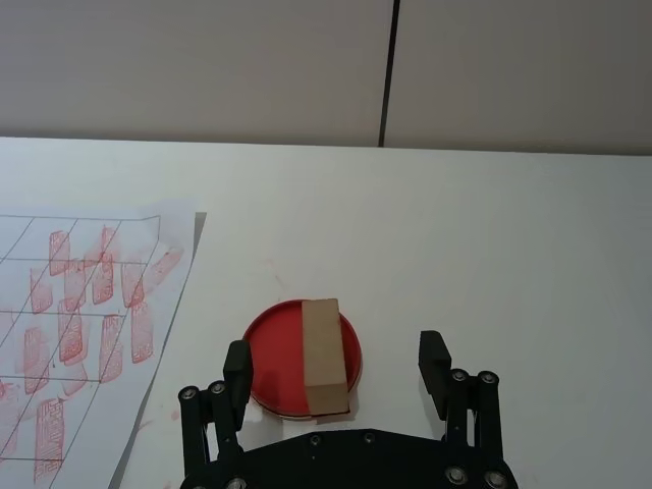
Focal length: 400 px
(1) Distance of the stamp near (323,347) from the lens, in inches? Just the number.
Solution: 6.8
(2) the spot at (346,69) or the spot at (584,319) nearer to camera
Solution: spot at (584,319)
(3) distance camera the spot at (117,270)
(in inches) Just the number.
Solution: 9.9
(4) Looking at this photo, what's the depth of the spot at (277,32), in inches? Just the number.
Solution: 10.6
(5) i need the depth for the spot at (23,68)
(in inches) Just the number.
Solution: 12.0
